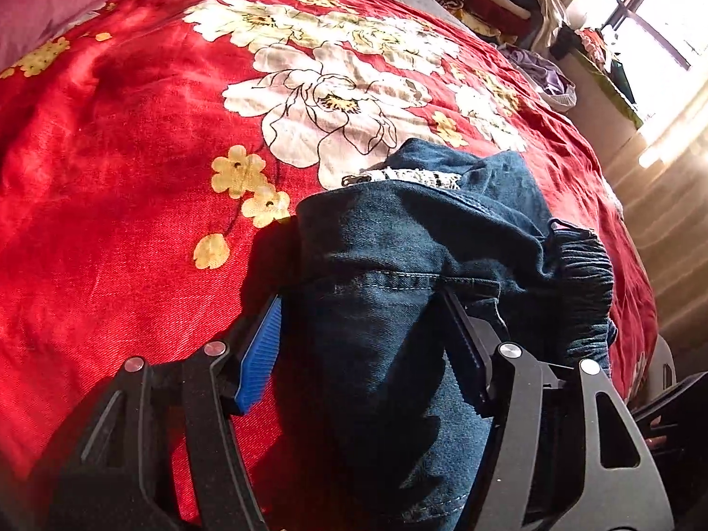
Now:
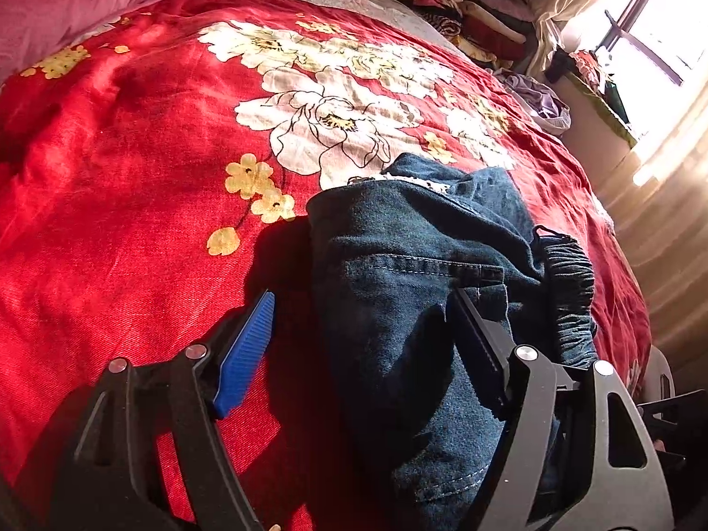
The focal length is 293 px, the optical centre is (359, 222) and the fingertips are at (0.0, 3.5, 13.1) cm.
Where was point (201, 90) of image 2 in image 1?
[185, 75]
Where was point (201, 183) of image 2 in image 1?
[185, 183]
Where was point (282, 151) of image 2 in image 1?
[276, 140]
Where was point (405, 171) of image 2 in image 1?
[411, 159]
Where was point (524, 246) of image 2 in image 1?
[535, 246]
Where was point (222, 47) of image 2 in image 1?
[210, 26]
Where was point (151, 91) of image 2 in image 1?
[131, 79]
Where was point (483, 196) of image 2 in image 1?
[498, 185]
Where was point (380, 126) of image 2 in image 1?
[384, 106]
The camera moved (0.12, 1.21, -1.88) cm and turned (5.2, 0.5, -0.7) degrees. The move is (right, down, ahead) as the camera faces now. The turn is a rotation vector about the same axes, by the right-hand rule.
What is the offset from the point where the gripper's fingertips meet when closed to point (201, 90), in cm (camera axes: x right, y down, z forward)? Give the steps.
Same point in image 1: (185, 75)
Lens distortion: too large to triangulate
Estimated depth ≈ 16.9 cm
Right of the camera ≈ -11.1 cm
Down from the camera ≈ -9.3 cm
From the fingertips = (right, down, depth) − fingertips = (-11.1, -9.3, 16.9) − (0.0, 3.5, 13.1) = (-11.1, -12.8, 3.8) cm
Would the fingertips close on that exact spot? no
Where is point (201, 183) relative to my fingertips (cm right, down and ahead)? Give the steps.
Same point in image 1: (185, 183)
Lens distortion: large, but it has little effect on this depth
Corrected for the turn = (185, 183) rotated by (-5.2, -0.5, 0.7) degrees = (183, 208)
Disparity in y = 208 − 183 = 25 px
Pixels from centre = 208 − 222 = -14 px
Depth = (focal length × move down − pixels from centre × move ahead) ÷ disparity = (293 × 1.21 − (-14) × (-1.88)) ÷ 25 = (354.53 − 26.32) ÷ 25 = 328.21 ÷ 25 = 13.1 cm
Right of the camera ≈ -7.9 cm
Down from the camera ≈ -2.0 cm
From the fingertips = (right, down, depth) − fingertips = (-7.9, -2.0, 13.1) − (0.0, 3.5, 13.1) = (-7.9, -5.5, 0.0) cm
Would the fingertips close on that exact spot? no
